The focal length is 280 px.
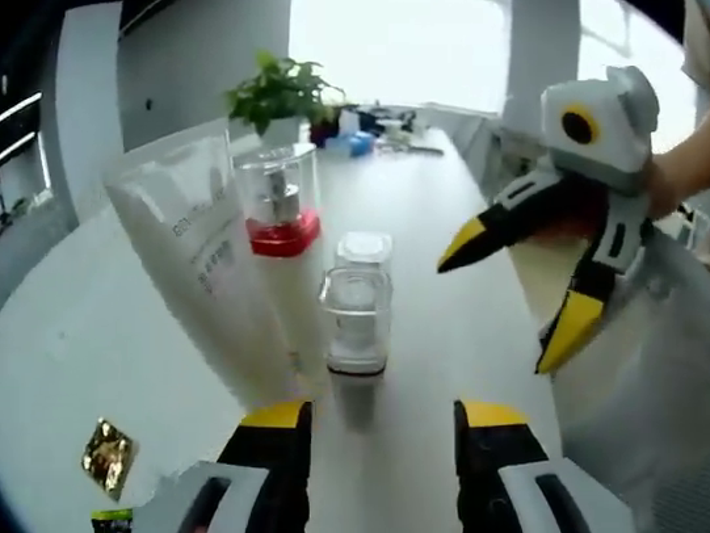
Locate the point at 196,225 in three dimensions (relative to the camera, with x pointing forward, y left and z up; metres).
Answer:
(0.076, 0.050, 0.013)

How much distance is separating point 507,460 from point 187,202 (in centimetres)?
11.7

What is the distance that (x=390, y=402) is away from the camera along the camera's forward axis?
188 millimetres

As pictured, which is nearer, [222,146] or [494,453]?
[494,453]

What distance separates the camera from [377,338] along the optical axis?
112 mm

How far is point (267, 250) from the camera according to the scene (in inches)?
5.17

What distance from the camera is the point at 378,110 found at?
127.3 cm

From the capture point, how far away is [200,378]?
20.0 cm

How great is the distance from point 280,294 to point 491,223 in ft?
0.488

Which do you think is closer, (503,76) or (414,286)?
(414,286)

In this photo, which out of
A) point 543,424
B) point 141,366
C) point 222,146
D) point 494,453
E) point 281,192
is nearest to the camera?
point 494,453

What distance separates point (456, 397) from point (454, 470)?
0.061m

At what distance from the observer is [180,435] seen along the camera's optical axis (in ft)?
0.506

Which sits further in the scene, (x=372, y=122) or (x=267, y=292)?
(x=372, y=122)

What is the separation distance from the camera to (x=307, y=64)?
29.80 inches

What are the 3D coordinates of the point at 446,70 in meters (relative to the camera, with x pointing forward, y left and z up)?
(1.680, -0.675, 1.540)

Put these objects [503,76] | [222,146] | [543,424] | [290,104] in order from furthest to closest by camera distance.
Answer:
[503,76] → [290,104] → [543,424] → [222,146]

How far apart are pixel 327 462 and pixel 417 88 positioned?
2322mm

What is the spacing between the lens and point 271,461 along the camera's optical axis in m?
0.067

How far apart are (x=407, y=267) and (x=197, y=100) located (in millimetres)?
2718

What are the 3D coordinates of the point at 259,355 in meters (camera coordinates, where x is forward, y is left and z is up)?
(0.113, 0.043, -0.038)

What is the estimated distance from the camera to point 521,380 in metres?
0.193

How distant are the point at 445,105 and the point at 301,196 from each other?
223.0 centimetres
